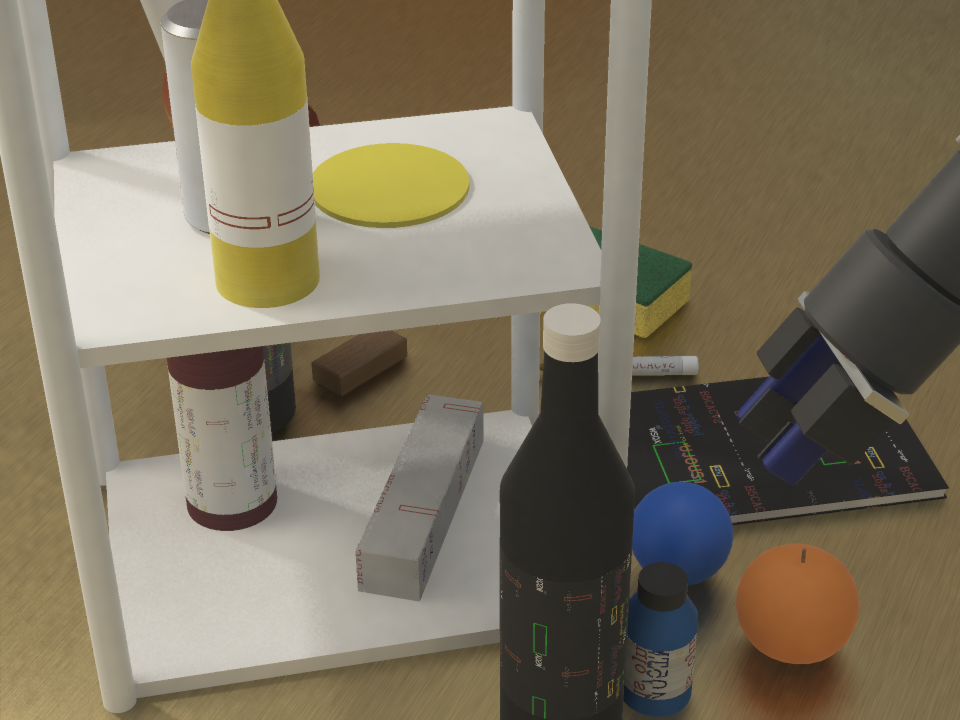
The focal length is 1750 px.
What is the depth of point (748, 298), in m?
1.480
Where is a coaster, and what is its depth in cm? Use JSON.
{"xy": [389, 185], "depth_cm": 109.1}
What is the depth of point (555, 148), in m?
1.698
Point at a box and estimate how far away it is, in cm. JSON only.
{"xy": [420, 498], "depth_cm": 119.2}
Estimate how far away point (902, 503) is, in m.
1.260
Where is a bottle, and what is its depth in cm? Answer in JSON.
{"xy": [224, 437], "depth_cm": 117.5}
